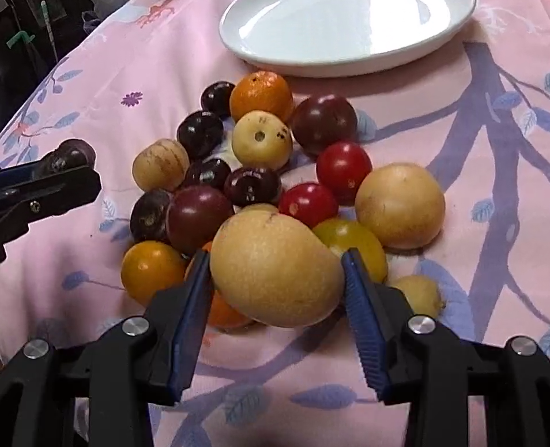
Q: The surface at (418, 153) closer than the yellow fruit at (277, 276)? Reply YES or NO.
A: NO
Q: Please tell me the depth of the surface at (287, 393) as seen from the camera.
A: 14.1 centimetres
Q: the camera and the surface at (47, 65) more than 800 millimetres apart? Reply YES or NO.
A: YES
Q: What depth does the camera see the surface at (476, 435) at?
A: 9.9 centimetres
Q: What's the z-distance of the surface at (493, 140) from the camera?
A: 19.0 centimetres
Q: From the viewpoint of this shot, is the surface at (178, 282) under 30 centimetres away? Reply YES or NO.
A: YES
